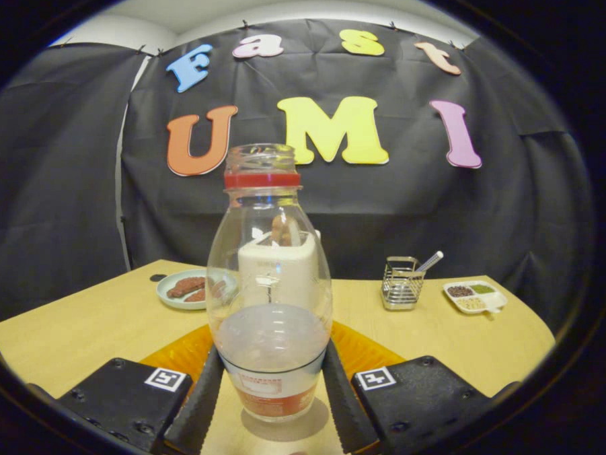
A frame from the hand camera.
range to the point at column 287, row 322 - 9 centimetres
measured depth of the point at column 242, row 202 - 9 centimetres
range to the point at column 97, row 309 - 31 centimetres
